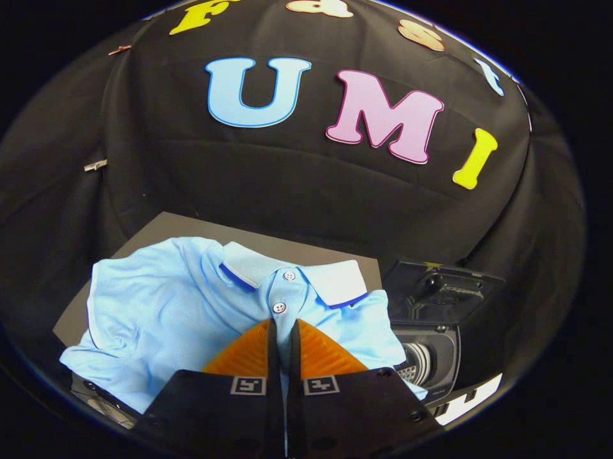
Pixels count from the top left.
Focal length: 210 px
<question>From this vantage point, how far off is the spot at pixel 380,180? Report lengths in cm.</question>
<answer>~67.4 centimeters.</answer>
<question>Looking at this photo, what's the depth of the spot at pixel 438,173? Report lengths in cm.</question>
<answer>~62.9 centimeters.</answer>
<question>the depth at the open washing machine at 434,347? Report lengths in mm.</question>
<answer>~433 millimeters.</answer>
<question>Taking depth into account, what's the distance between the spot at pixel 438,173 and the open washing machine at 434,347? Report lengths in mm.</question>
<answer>~664 millimeters.</answer>
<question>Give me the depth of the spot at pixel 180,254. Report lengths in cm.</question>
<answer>~18.8 centimeters.</answer>
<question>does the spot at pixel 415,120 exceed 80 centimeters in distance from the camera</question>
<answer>No.</answer>
